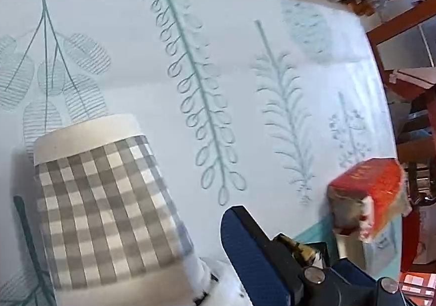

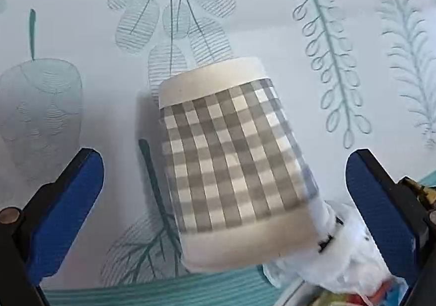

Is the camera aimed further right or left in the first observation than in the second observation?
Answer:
right
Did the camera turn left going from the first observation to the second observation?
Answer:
yes
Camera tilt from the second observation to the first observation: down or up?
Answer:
up
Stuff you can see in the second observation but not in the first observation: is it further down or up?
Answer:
down
